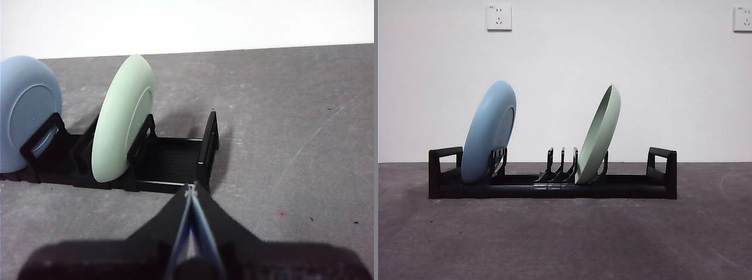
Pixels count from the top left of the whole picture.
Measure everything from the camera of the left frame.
So how far away from us is the green plate located at column 122, row 119 in this picture?
=> around 32.0 centimeters
Between the surface at column 157, row 220 and the surface at column 108, row 73, which is at greater depth?
=> the surface at column 108, row 73
How far is the surface at column 13, row 98 from where the picture was taken?
=> around 38.9 centimeters
Out of the surface at column 46, row 166 and the surface at column 330, row 89, which is closer in?
=> the surface at column 46, row 166
Nearer to camera: the surface at column 340, row 137, or the surface at column 180, row 10?
=> the surface at column 340, row 137
Judging from the image, how far is the surface at column 180, row 10 from the green plate located at column 122, row 119?
=> around 51.9 centimeters
